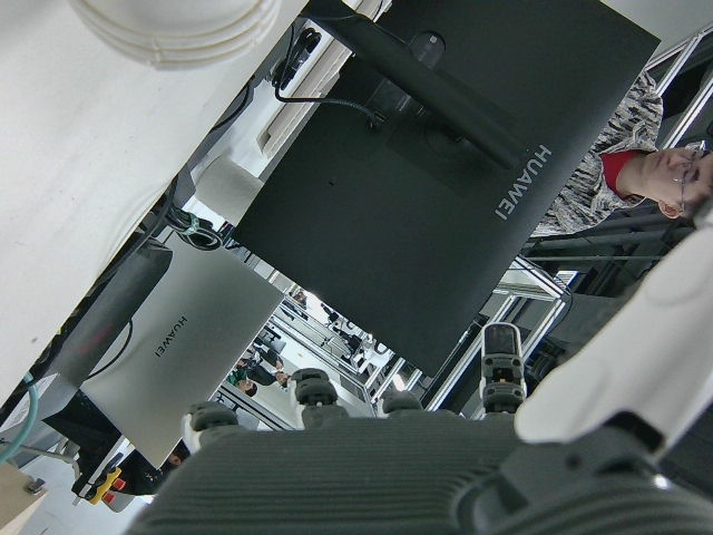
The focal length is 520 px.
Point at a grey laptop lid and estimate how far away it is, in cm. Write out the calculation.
Location: (208, 307)
Edges: (112, 423), (235, 257)
Size in the image = sqrt((235 - 112)^2 + (423 - 257)^2) = 207 px
Physical size ≈ 31.7 cm
Depth = focal length * physical size / size in the image = 520 * 31.7 / 207 = 79.6 cm
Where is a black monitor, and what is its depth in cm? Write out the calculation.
Location: (397, 222)
Edges: (342, 72), (546, 209)
Size in the image = sqrt((546 - 342)^2 + (209 - 72)^2) = 246 px
Physical size ≈ 30.8 cm
Depth = focal length * physical size / size in the image = 520 * 30.8 / 246 = 65.1 cm
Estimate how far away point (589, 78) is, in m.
0.66
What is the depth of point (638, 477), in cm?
6.4
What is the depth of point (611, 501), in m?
0.06
